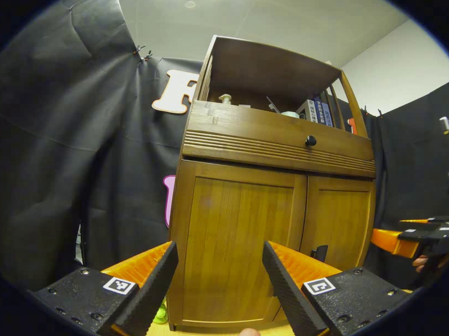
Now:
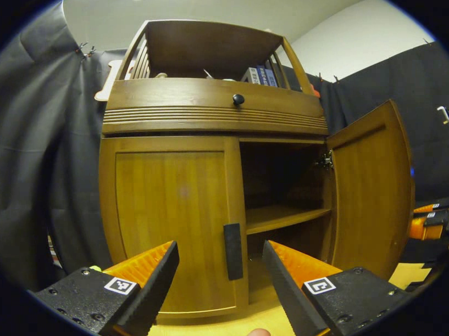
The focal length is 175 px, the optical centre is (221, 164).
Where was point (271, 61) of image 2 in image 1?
[327, 93]
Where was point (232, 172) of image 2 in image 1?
[296, 207]
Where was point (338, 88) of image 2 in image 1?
[381, 123]
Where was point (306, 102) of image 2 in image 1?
[361, 146]
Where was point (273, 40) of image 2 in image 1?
[332, 73]
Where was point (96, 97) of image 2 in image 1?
[154, 105]
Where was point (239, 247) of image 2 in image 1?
hidden
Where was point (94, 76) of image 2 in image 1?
[151, 83]
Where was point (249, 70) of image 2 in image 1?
[307, 102]
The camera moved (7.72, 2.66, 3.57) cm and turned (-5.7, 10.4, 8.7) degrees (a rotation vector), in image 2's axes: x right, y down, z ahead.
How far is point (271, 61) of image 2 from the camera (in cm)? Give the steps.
In image 1: (327, 93)
Lens distortion: too large to triangulate
Estimated depth ≈ 61.7 cm
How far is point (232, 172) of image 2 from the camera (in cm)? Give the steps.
In image 1: (296, 207)
Lens distortion: too large to triangulate
Estimated depth ≈ 29.8 cm
